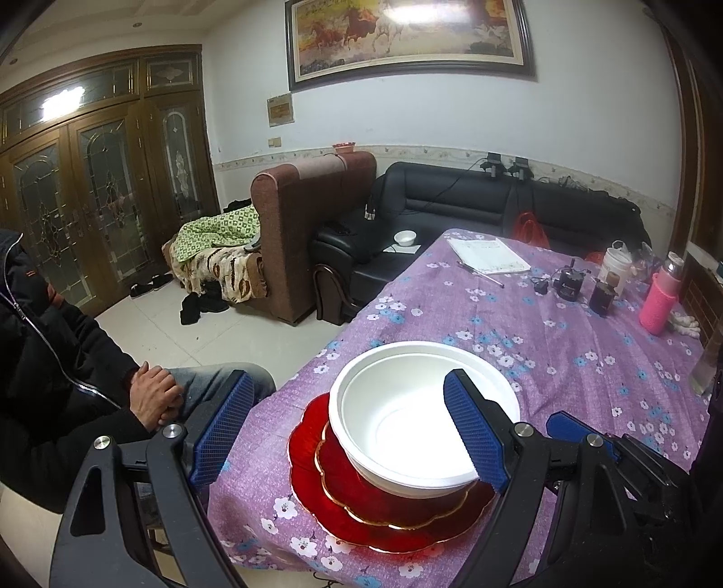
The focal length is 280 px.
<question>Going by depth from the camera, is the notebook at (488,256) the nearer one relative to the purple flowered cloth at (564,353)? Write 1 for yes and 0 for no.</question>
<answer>0</answer>
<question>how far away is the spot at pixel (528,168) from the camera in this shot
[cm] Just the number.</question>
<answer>128.3</answer>
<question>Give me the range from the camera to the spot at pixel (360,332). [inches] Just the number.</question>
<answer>16.8</answer>
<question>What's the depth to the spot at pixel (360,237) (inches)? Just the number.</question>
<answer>57.1</answer>
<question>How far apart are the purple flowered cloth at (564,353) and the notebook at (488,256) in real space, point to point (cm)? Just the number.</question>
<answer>35.7</answer>
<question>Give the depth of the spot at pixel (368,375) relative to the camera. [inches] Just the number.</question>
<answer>9.3</answer>
